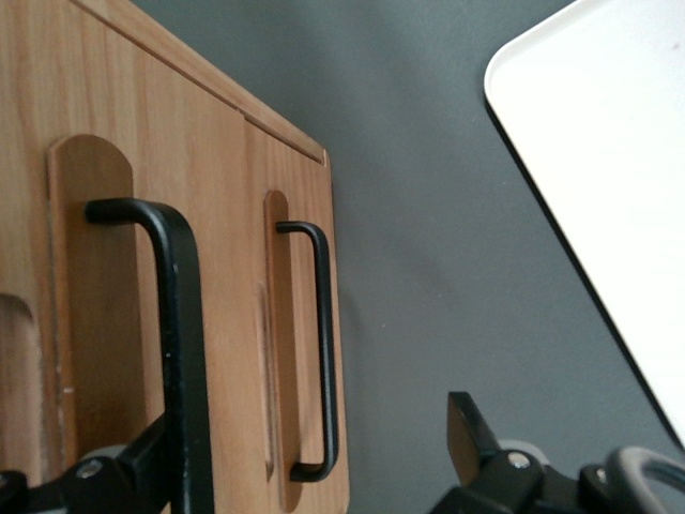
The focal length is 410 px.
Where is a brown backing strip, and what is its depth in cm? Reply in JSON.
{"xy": [96, 273], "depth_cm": 13.1}
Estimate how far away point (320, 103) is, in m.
0.40
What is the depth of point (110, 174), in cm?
14.0
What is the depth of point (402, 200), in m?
0.38
